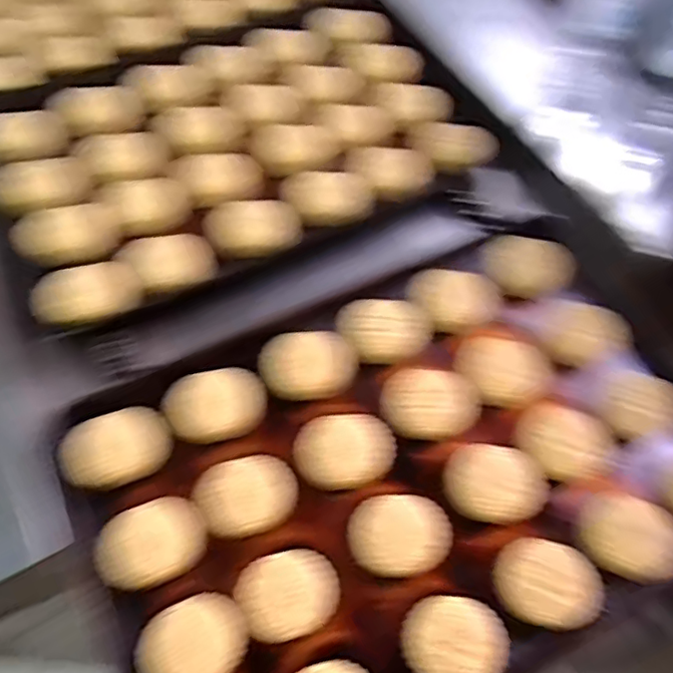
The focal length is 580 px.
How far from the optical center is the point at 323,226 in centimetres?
68.8

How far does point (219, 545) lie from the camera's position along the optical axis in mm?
517

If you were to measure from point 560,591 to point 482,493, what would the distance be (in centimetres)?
10.0

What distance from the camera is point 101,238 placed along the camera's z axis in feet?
2.21

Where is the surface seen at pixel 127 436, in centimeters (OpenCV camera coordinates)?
(-19.8, 9.6, 55.1)

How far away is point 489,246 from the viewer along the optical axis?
2.219ft

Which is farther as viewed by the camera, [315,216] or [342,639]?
[315,216]

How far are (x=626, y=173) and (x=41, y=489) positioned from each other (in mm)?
716

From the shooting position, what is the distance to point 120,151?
28.67 inches

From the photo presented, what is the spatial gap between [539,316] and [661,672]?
1.07 metres

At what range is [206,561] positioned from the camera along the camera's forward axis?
0.51 m

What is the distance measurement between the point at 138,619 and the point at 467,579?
0.28 m

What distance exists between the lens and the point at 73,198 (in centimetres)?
67.9

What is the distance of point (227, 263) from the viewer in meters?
0.67

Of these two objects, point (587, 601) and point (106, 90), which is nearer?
point (587, 601)

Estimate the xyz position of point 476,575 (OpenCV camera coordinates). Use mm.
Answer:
(125, 213, 512)

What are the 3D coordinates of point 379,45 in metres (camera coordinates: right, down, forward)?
(0.060, -0.404, 0.820)

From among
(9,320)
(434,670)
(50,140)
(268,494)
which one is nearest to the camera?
(434,670)

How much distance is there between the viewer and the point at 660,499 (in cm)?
53.2

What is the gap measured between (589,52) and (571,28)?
3.4cm

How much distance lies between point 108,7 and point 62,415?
67.8 cm

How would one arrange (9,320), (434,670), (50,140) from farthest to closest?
(50,140)
(9,320)
(434,670)
